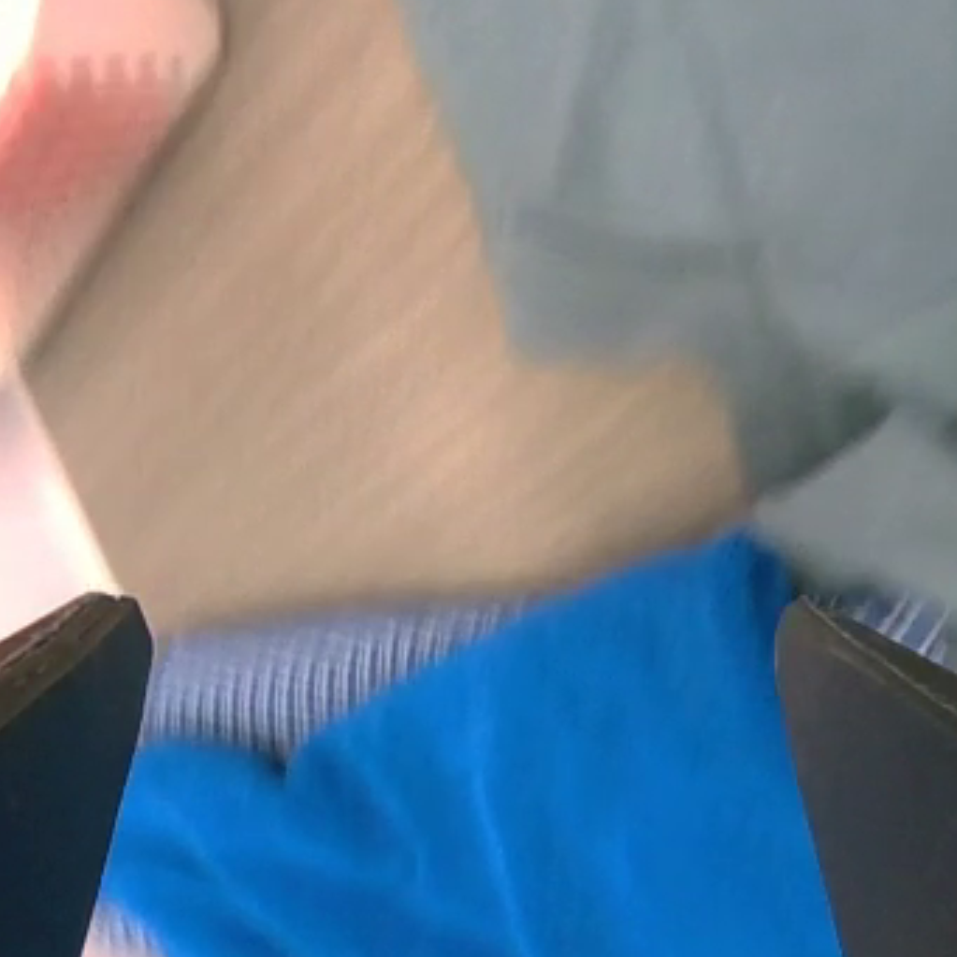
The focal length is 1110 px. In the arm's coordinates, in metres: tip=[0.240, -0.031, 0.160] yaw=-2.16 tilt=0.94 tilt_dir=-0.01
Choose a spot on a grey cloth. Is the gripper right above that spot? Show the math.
Grey cloth: pixel (952, 119)
Going straight down, the gripper lands at: (805, 496)
Error right in the picture ≈ 0.024 m
Error up in the picture ≈ 0.085 m
Picture right, in the arm's axes = (cos(yaw), sin(yaw)) = (cos(-2.16), sin(-2.16)) = (-0.556, -0.831)
Picture up, in the arm's axes = (-sin(yaw), cos(yaw)) = (0.831, -0.556)
Move = error right · picture right + error up · picture up = 0.024 · (-0.556, -0.831) + 0.085 · (0.831, -0.556) = (0.057, -0.067) m
Goal = tip + move = (0.240, -0.031) + (0.057, -0.067) = (0.297, -0.098) m
Length of the move = √(0.057² + (-0.067)²) = 0.088 m
Lined up (within 0.02 m)? 0.088 ≥ 0.02, so no
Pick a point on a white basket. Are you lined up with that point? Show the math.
White basket: pixel (94, 43)
Going straight down, the gripper lands at: (805, 496)
Error right in the picture ≈ -0.193 m
Error up in the picture ≈ 0.120 m
Picture right, in the arm's axes = (cos(yaw), sin(yaw)) = (cos(-2.16), sin(-2.16)) = (-0.556, -0.831)
Picture up, in the arm's axes = (-sin(yaw), cos(yaw)) = (0.831, -0.556)
Move = error right · picture right + error up · picture up = -0.193 · (-0.556, -0.831) + 0.120 · (0.831, -0.556) = (0.207, 0.094) m
Goal = tip + move = (0.240, -0.031) + (0.207, 0.094) = (0.447, 0.063) m
Length of the move = √(0.207² + 0.094²) = 0.227 m
Lined up (within 0.02 m)? 0.227 ≥ 0.02, so no
